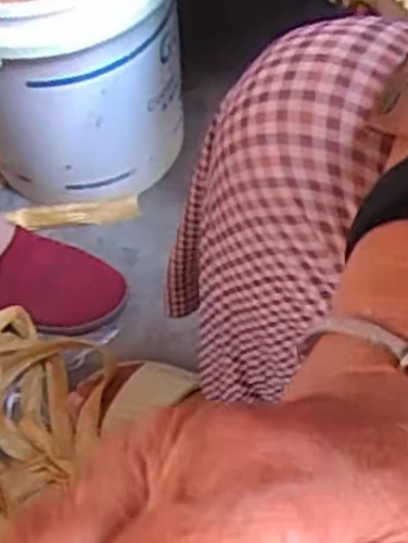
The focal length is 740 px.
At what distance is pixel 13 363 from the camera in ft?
2.341

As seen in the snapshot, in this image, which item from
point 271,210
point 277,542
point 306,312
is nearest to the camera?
point 277,542

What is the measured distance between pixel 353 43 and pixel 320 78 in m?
0.020

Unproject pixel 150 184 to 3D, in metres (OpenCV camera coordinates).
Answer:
(-0.057, -0.091, 0.851)

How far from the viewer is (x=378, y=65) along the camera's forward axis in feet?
1.006

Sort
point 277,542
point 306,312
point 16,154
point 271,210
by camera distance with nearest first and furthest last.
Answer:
point 277,542, point 271,210, point 306,312, point 16,154

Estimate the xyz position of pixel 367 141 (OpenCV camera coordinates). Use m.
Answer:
(0.064, -0.049, 0.301)

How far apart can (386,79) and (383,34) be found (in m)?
0.023

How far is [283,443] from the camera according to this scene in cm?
12.4

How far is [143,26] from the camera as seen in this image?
0.722 m

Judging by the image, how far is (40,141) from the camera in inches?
30.16

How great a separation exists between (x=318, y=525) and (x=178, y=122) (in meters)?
0.743

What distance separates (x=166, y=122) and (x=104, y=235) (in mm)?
136

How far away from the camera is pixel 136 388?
67.0cm

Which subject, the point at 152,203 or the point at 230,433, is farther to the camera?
the point at 152,203

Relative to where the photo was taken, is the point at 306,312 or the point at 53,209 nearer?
the point at 306,312

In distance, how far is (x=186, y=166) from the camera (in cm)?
87.8

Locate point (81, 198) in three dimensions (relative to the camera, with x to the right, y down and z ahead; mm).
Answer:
(-130, -73, 834)

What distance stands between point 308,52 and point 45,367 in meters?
0.507

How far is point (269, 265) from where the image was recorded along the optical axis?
1.179ft

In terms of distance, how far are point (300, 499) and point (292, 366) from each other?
311 mm

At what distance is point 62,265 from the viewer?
0.764 m

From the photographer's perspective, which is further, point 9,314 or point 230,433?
point 9,314
